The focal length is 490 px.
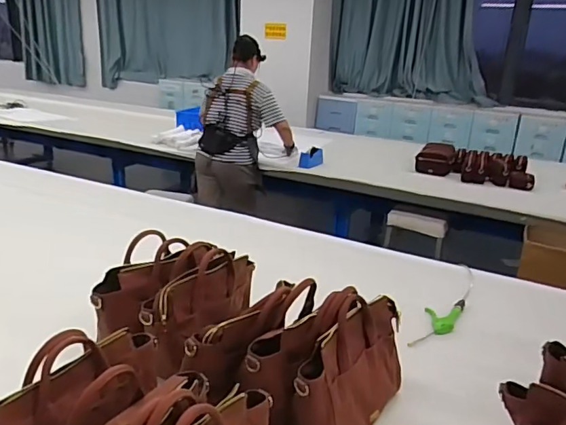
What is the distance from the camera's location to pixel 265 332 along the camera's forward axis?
88.4 centimetres

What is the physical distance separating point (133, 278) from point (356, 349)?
45.9 centimetres

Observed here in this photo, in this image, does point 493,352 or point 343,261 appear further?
point 343,261

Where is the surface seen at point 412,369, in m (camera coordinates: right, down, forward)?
(0.279, 0.339, 1.063)

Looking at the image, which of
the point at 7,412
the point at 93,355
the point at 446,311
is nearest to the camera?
the point at 7,412

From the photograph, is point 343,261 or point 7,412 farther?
point 343,261

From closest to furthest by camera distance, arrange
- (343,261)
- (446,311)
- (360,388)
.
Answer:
1. (360,388)
2. (446,311)
3. (343,261)

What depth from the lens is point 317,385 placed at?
0.789 m

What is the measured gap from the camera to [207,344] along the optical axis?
0.842 metres

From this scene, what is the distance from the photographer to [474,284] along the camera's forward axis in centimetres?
142.6

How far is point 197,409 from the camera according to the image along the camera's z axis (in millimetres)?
583

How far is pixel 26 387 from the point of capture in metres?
0.676

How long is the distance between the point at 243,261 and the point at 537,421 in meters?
0.627

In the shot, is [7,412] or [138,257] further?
[138,257]

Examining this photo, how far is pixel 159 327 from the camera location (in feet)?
3.013

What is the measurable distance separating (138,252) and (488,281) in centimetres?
97.7

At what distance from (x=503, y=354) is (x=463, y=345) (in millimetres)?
98

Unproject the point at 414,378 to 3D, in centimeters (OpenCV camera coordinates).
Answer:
(27.3, 34.5, 102.4)

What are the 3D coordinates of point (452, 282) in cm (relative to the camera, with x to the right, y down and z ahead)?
(50.6, 21.0, 147.2)

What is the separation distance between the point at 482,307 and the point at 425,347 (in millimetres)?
241

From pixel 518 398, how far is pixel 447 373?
25.3 cm

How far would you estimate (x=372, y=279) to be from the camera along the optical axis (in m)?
1.578

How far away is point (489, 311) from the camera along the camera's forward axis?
126.4 centimetres
